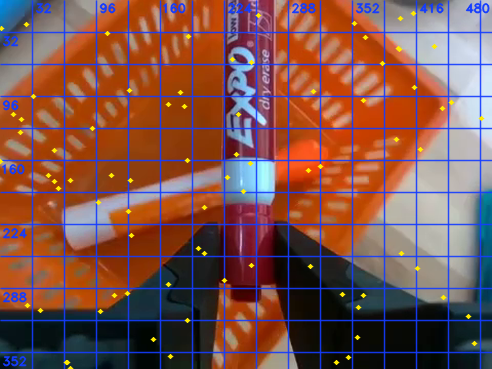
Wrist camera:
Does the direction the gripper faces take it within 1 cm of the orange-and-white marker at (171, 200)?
No.
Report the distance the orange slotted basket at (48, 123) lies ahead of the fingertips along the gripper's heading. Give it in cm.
~2.6 cm.
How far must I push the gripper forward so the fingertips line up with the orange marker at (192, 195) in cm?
~3.9 cm.
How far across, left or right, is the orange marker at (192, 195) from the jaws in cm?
Left: 2.3 cm.
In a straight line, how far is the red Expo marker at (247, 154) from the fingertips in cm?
~2.8 cm.
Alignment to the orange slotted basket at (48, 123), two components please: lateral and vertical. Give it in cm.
Left: 7.3 cm / up: 3.3 cm.
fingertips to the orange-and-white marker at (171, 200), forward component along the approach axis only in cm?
~3.7 cm.
